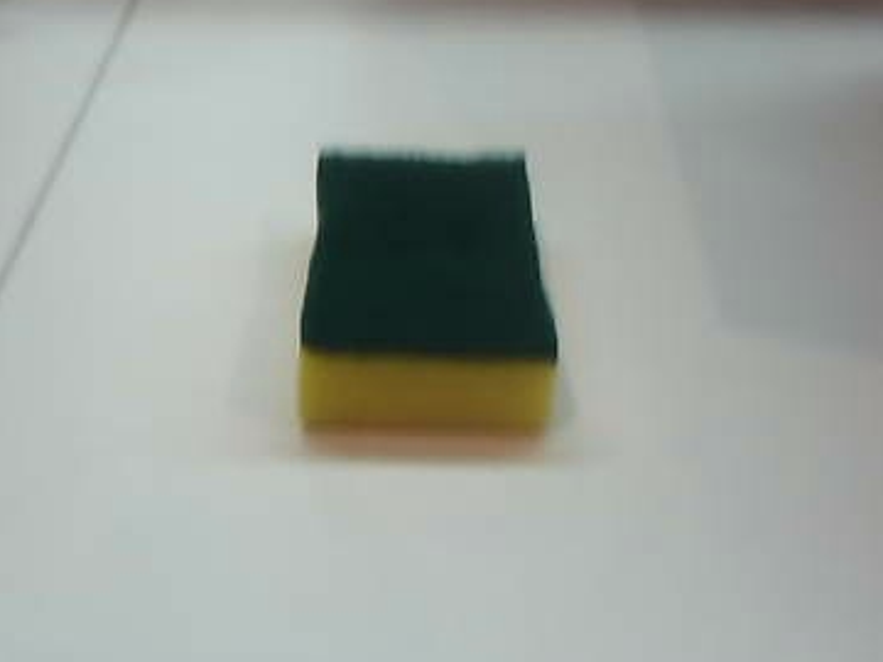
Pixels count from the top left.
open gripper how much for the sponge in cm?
6.7 centimetres.
